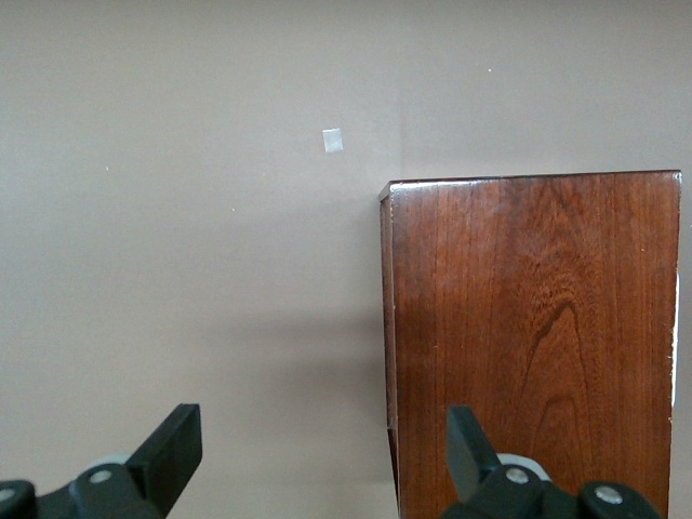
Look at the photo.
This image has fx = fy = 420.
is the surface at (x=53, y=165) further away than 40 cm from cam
Yes.

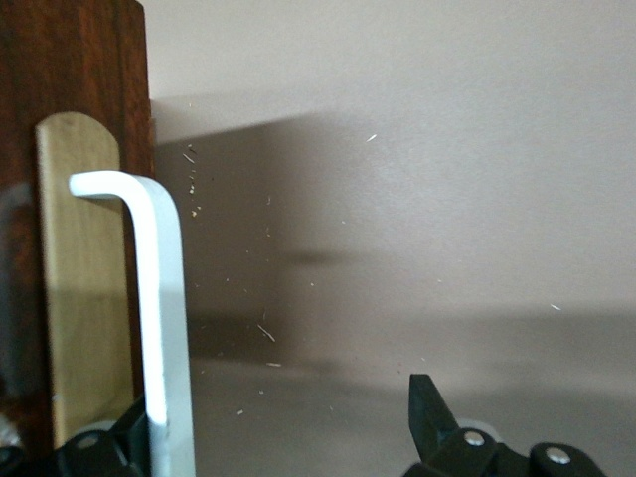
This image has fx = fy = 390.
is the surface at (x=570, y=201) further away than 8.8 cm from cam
Yes.

